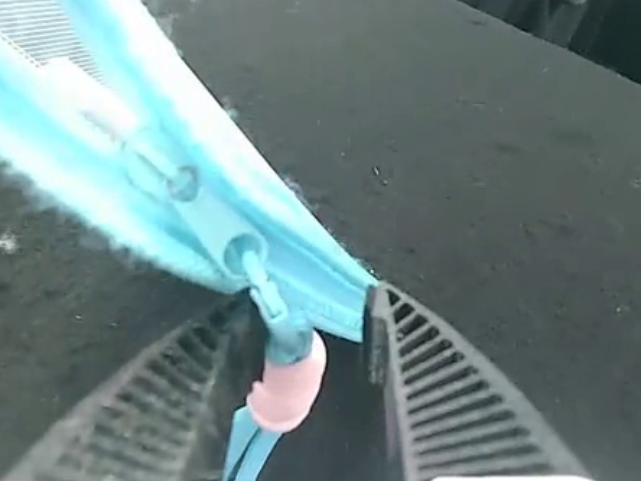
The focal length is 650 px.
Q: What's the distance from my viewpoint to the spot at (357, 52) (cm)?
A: 38.9
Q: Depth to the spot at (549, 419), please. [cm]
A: 25.4
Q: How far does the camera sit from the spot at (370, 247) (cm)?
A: 29.4
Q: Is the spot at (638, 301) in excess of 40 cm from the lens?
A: no
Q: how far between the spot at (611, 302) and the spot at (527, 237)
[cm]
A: 4.7
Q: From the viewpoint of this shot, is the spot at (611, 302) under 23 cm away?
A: no
